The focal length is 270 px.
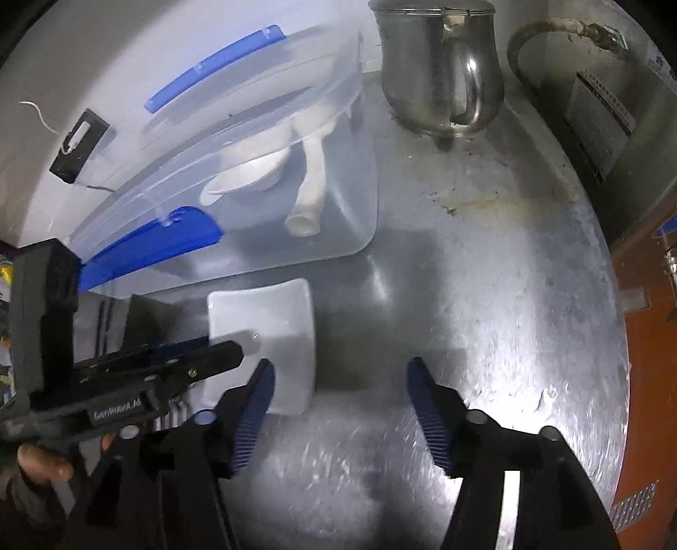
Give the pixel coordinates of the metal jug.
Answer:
(440, 62)

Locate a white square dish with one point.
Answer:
(268,323)

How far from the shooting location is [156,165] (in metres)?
0.424

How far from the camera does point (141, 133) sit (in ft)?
1.190

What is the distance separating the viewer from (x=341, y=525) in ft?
0.427

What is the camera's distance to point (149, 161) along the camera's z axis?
431mm
